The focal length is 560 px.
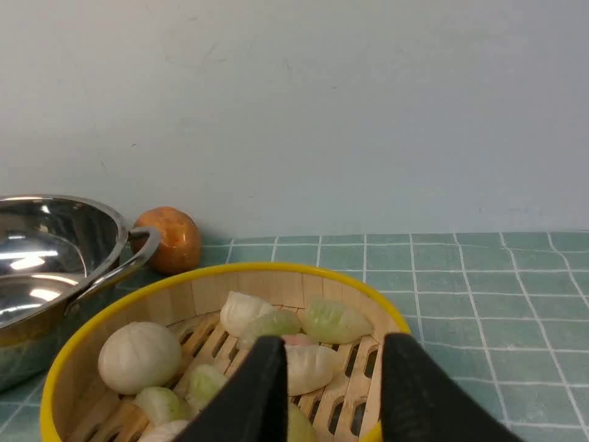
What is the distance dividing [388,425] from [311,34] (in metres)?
0.467

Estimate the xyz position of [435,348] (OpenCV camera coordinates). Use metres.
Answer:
(0.108, 0.098, 0.422)

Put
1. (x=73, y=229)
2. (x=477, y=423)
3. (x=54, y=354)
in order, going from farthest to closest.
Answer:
(x=73, y=229), (x=54, y=354), (x=477, y=423)

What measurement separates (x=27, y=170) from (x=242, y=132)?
24.4 cm

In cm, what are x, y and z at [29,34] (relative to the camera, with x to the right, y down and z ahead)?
(-25.6, -18.1, 55.4)

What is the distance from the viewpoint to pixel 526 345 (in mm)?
416

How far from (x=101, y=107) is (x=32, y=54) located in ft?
0.260

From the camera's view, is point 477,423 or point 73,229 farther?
point 73,229

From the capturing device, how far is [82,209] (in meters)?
0.561

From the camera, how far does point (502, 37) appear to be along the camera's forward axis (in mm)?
502

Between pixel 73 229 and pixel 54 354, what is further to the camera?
pixel 73 229

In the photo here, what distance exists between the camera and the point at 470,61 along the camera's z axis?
20.25 inches

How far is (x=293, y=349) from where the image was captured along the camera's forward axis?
351 mm

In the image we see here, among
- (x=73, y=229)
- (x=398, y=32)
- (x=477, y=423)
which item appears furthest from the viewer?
(x=73, y=229)

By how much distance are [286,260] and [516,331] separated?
0.760 ft

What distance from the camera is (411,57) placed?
51.9 cm

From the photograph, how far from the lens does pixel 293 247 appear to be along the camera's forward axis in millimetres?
590

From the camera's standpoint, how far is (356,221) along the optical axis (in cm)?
60.1

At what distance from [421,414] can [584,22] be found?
0.511 metres

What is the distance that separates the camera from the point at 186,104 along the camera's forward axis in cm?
56.7

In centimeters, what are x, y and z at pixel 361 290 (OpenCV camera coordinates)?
(4.8, 4.9, 39.5)

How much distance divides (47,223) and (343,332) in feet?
1.171

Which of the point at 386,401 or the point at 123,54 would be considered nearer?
the point at 386,401
